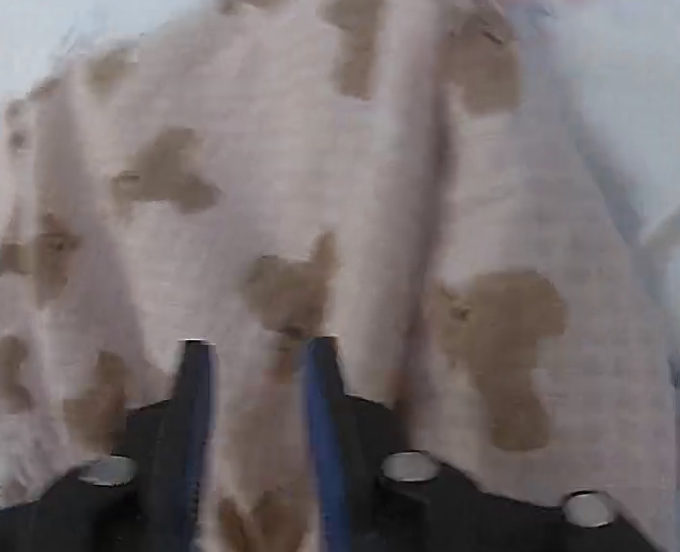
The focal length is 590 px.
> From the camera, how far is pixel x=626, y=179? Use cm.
13.8 cm.
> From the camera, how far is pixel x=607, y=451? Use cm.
12.4 cm.
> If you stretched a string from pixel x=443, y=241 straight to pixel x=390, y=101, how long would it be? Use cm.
3.9 cm.
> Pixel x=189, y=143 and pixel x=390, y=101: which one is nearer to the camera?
Pixel x=390, y=101.
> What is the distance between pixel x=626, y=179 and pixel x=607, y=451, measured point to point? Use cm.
6.7 cm.
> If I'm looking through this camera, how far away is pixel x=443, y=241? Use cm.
14.8 cm.
